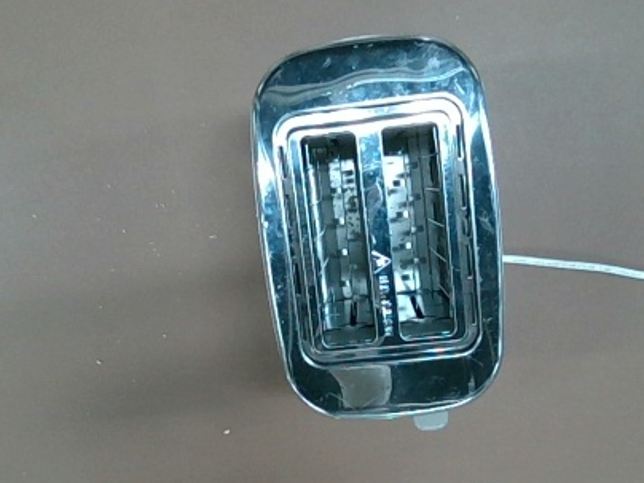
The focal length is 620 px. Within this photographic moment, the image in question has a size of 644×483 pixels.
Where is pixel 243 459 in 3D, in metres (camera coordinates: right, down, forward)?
(-0.079, 0.220, 0.610)

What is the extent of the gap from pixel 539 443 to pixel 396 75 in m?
0.40

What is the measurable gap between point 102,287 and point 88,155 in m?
0.13

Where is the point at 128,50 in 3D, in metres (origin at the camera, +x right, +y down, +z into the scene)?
(-0.178, -0.175, 0.575)

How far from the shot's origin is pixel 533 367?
582 mm

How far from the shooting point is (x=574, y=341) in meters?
0.58

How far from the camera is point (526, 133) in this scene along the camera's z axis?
0.56 metres

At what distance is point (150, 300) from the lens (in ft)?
1.96

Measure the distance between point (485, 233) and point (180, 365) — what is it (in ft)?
1.12

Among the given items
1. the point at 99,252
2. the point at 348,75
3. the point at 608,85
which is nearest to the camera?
the point at 348,75

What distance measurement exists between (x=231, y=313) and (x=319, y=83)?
277 millimetres

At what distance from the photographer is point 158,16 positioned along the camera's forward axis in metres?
0.57

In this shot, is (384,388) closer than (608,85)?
Yes

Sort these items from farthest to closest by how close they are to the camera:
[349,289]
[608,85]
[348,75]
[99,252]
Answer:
1. [99,252]
2. [608,85]
3. [349,289]
4. [348,75]

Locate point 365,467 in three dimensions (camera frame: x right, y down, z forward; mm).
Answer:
(44, 226, 603)

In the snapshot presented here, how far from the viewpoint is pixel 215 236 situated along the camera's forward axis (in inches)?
23.13

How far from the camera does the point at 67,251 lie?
0.60 metres

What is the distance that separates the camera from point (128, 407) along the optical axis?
0.61 m

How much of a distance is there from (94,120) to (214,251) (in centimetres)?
16.5

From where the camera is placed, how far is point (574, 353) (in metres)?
0.58

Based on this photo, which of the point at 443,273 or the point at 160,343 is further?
the point at 160,343

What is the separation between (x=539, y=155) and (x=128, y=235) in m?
0.39

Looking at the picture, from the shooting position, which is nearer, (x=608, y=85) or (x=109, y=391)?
(x=608, y=85)
